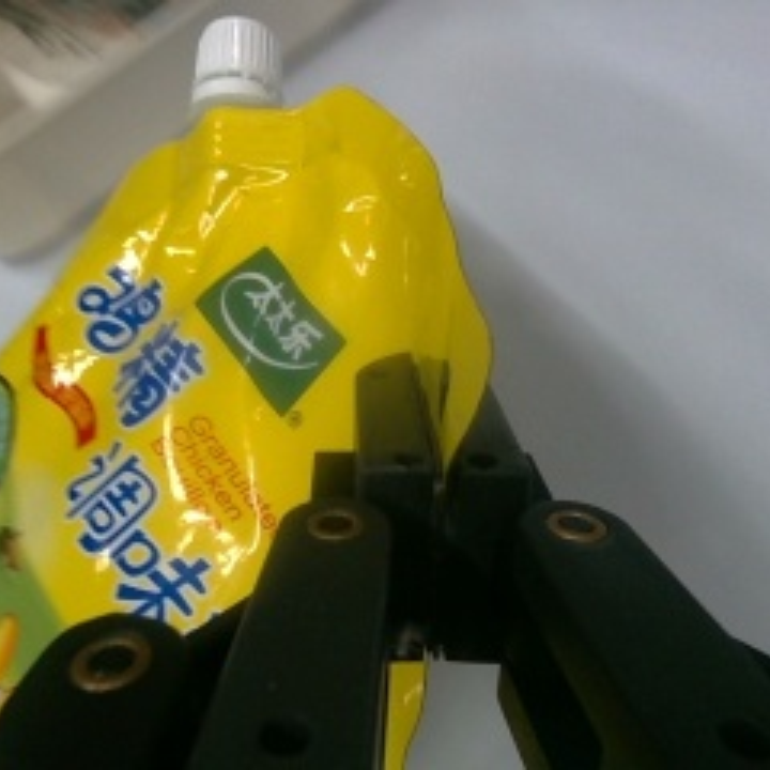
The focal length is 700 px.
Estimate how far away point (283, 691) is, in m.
0.051
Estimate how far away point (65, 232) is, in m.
0.247
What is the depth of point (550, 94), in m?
0.233
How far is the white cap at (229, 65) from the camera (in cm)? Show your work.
Actual span ≈ 2.0 cm
Opposite edges: (197, 65), (280, 65)
Span in pixels = 280 - 197 = 83 px
Depth = focal length * actual span / span in pixels = 700 * 2.0 / 83 = 16.9 cm
